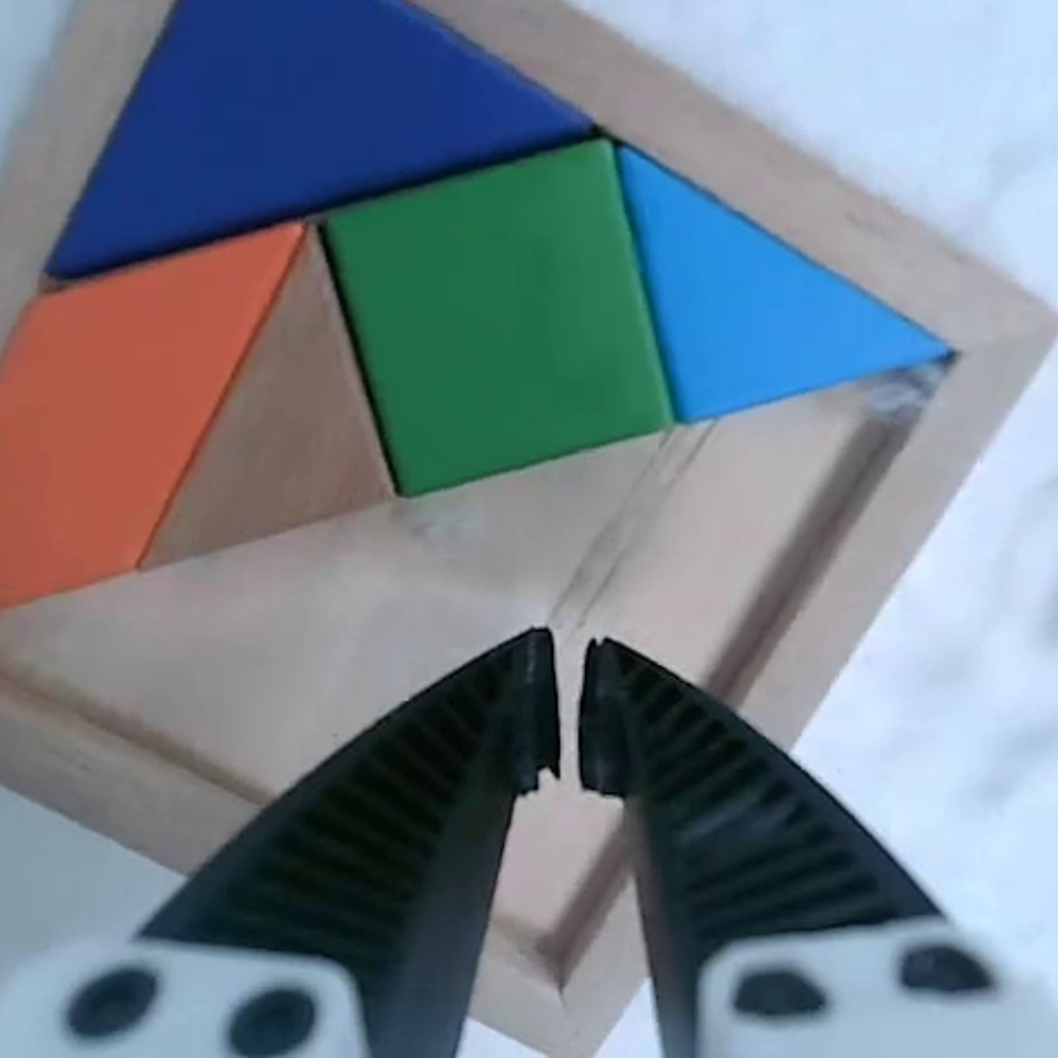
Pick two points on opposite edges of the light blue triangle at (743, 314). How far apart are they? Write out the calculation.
Actual span ≈ 2.5 cm
Edge pixels: (681, 415), (785, 246)
Span in pixels = sqrt((785 - 681)^2 + (415 - 246)^2) = 198 px
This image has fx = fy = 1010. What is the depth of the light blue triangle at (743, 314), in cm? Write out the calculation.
Depth = focal length * actual span / span in pixels = 1010 * 2.5 / 198 = 12.8 cm
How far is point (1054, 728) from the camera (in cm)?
15.0
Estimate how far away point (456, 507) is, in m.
0.141
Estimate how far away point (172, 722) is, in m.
0.145
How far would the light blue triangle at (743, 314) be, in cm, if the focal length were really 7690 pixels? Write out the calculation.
Depth = focal length * actual span / span in pixels = 7690 * 2.5 / 198 = 97.1 cm
